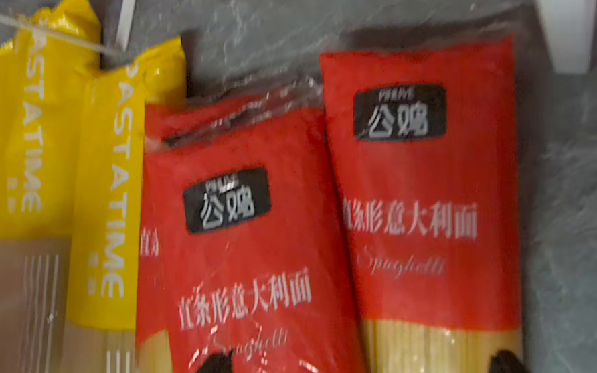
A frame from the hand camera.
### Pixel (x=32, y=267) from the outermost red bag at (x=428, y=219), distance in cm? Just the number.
26.3

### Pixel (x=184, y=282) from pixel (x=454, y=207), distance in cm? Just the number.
11.9

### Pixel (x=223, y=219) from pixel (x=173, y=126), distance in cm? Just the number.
6.4

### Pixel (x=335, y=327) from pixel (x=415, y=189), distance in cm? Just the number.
5.9

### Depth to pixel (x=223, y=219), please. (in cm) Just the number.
20.2

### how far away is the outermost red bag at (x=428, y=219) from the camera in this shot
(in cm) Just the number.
17.1

